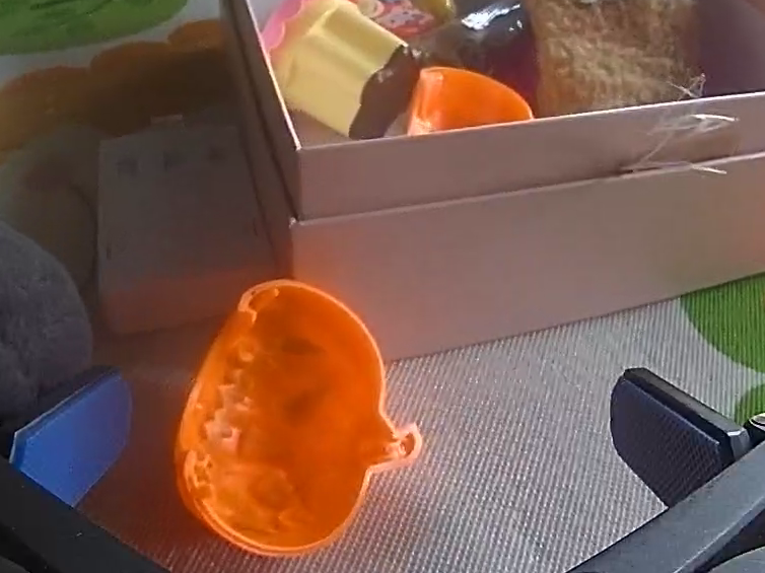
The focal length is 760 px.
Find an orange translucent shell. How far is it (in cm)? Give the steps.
Position in the image: (280, 419)
Endpoints: (206, 352), (362, 498)
Size in the image = √((362 - 206)² + (498 - 352)²) = 214 px
Actual size ≈ 4.4 cm
Depth = focal length · actual size / size in the image = 760 · 4.4 / 214 = 15.6 cm
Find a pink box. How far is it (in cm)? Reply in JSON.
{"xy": [569, 221], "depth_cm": 17.6}
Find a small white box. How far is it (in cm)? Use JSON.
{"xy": [174, 221], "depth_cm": 21.0}
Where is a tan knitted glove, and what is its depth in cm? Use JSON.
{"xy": [610, 28], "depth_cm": 26.0}
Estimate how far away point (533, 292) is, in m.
0.188
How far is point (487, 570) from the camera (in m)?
0.146
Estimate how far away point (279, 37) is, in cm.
24.4
